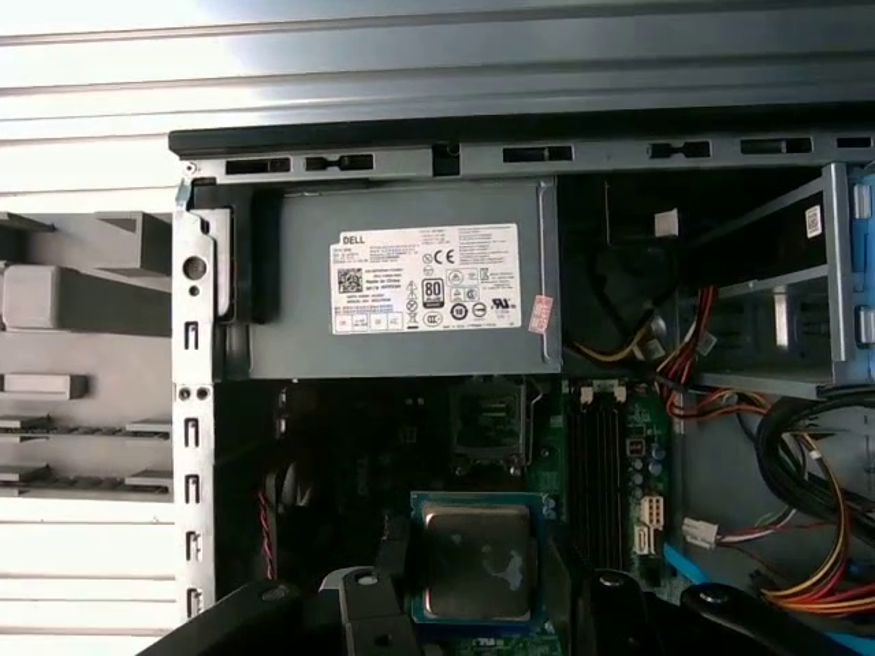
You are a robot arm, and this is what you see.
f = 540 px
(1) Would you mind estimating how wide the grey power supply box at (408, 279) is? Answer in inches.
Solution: Around 3.1in, I'd say.
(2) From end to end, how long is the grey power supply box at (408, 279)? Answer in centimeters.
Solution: Best guess, 11.4cm.
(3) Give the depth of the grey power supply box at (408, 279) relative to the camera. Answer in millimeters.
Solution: Depth: 222mm.
